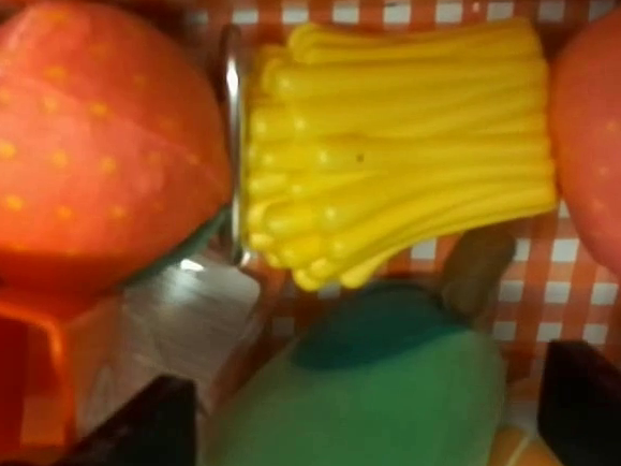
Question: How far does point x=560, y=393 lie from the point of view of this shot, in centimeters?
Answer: around 16.1 cm

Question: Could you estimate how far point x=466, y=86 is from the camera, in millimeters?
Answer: around 196 mm

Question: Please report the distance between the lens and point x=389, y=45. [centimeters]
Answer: around 19.7 cm

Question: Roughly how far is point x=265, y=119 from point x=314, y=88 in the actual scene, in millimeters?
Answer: around 14 mm

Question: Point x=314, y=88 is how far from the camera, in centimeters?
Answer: around 19.2 cm

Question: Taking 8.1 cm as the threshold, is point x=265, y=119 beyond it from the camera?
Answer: yep

